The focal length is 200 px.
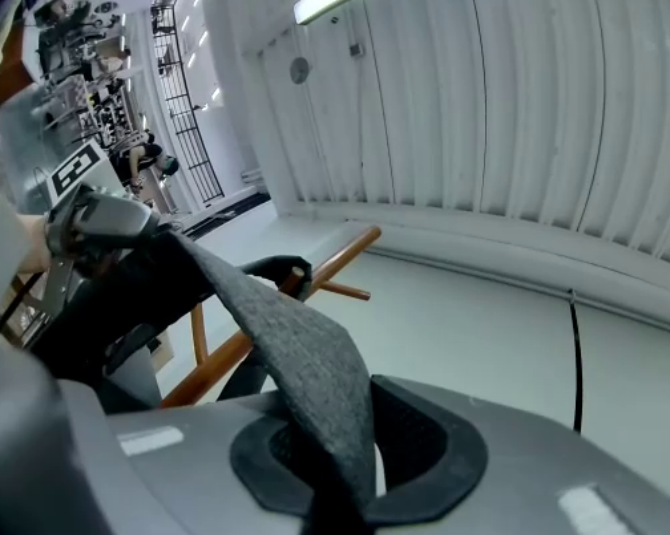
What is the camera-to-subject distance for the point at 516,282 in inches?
39.62

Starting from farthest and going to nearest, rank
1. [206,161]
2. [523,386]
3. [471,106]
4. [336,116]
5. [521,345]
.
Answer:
[206,161] → [336,116] → [471,106] → [521,345] → [523,386]

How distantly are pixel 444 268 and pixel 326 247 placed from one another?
965 millimetres

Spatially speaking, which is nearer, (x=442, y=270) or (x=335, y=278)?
(x=442, y=270)

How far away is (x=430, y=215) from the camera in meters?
1.44

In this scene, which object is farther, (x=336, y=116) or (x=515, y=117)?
(x=336, y=116)

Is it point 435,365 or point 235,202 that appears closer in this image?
point 435,365

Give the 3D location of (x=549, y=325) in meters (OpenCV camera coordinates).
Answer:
(1.178, 0.314, 0.704)

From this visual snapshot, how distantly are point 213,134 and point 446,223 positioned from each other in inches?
328.81

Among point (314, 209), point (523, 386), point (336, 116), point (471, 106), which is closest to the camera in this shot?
point (523, 386)

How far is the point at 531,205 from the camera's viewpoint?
3.194 feet

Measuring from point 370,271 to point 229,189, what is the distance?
7.60 m

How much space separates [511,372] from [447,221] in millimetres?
1092

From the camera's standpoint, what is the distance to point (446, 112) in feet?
3.43

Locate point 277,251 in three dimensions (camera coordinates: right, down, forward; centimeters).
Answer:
(-51.3, -14.2, 176.9)

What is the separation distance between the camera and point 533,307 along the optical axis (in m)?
0.84

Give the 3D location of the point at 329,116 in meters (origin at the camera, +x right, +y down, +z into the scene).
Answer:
(-0.094, -1.414, 1.650)

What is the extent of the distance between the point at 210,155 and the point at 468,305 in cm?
858.7

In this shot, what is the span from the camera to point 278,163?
239.5 centimetres

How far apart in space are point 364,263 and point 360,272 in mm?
129

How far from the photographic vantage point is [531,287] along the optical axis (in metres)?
0.94

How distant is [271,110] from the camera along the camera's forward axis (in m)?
2.06

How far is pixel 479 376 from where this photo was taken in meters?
0.68
